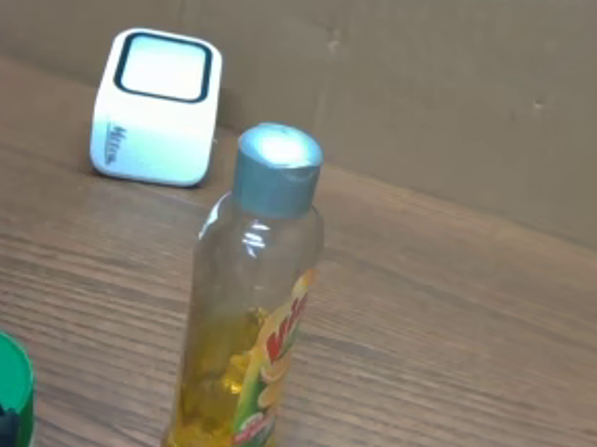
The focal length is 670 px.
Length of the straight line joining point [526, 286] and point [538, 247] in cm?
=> 7.8 centimeters
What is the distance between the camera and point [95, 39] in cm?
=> 68.3 centimeters
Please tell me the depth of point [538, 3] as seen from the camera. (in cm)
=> 53.3 centimeters
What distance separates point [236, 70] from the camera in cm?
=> 64.6 centimeters
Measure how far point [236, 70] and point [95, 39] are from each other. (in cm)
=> 15.3 centimeters
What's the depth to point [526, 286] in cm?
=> 51.9 centimeters
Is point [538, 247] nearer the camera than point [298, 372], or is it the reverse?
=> point [298, 372]
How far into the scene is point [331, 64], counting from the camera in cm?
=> 61.3 centimeters
